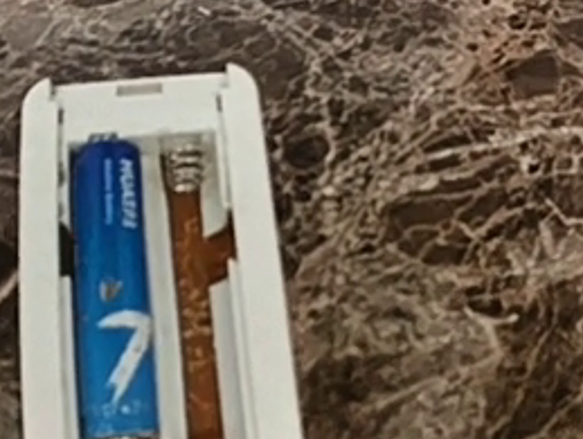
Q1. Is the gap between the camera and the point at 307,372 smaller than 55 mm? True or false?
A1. false

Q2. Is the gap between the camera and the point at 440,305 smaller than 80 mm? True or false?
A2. false

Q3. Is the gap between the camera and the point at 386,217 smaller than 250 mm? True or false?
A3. true

